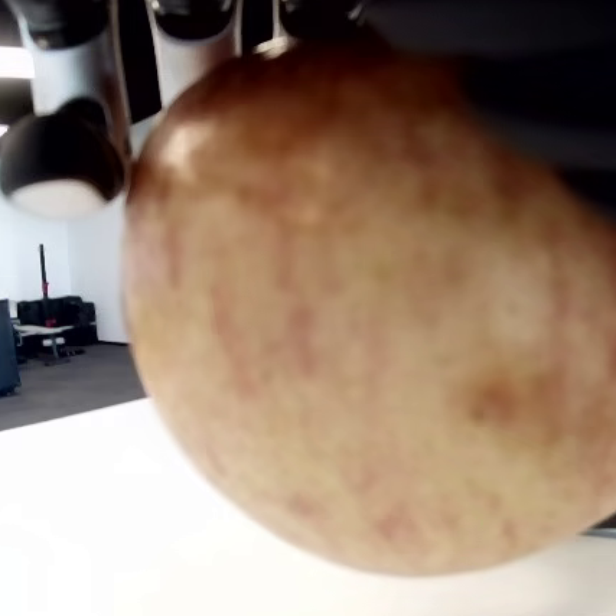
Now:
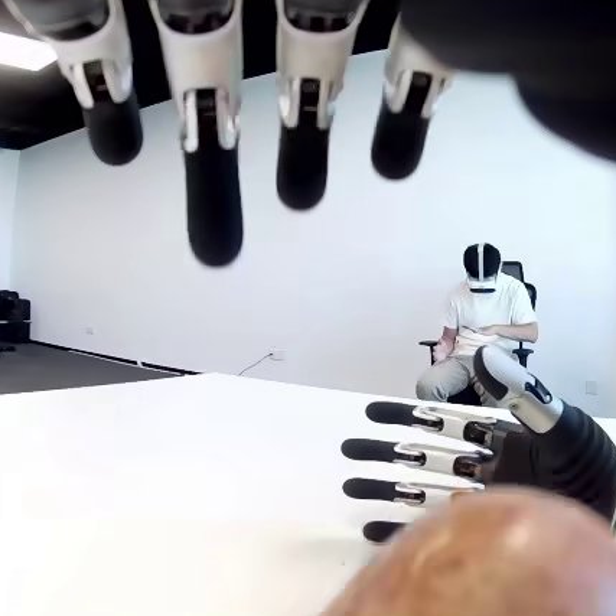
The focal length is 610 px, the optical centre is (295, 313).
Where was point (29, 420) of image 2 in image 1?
[114, 438]
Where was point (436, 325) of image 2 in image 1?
hidden
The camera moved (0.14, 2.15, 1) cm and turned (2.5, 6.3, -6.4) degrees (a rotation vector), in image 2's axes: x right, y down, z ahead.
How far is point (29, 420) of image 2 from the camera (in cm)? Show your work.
Same point in image 1: (114, 438)
Lens distortion: too large to triangulate
Depth ≈ 54.7 cm
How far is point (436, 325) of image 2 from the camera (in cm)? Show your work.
Same point in image 1: hidden, so can't triangulate
Depth ≈ 363.1 cm
